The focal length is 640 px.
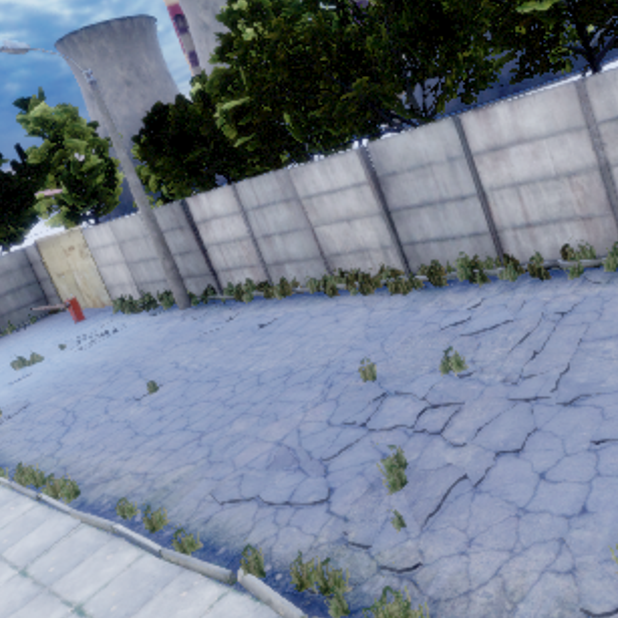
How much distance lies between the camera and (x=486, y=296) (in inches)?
531

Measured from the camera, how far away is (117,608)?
8.67 metres

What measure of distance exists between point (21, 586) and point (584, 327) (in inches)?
357

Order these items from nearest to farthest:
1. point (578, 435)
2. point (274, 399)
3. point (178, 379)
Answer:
point (578, 435), point (274, 399), point (178, 379)

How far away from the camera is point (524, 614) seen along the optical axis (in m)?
5.88

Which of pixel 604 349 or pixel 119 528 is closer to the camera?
pixel 604 349

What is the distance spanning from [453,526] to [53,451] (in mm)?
10374

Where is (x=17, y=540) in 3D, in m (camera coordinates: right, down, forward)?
(-4.50, 3.52, 11.65)

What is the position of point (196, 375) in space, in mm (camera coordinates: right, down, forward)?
(-2559, 1442, 16257)

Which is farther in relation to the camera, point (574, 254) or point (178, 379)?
point (178, 379)

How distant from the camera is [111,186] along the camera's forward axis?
128 feet

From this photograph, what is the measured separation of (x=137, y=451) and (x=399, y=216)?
8086mm

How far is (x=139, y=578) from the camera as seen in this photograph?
357 inches

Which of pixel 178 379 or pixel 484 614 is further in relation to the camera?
pixel 178 379

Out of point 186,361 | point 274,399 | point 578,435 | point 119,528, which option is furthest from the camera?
point 186,361

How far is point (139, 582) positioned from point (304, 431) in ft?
10.4

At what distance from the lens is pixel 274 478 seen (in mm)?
10007

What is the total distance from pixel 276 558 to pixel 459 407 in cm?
324

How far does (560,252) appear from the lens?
13.2 metres

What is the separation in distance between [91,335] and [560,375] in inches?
812

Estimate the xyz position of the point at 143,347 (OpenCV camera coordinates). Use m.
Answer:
(-4.92, 0.99, 21.13)

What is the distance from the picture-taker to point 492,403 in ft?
30.4

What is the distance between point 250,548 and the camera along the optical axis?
26.1 ft
